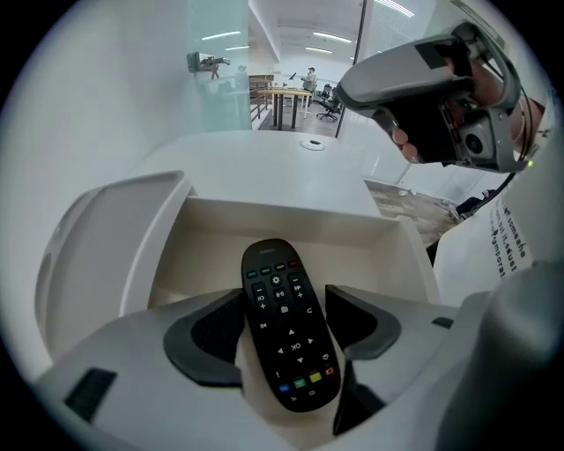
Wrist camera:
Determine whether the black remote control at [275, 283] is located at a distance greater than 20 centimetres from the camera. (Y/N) N.
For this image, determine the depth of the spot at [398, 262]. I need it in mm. That's 95 millimetres.
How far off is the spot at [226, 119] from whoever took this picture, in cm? About 59.6 centimetres.
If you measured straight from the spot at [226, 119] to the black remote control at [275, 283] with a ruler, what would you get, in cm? 86.9 centimetres or so.
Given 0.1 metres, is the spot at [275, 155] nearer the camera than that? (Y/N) N.
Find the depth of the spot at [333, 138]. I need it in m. About 0.371 metres.
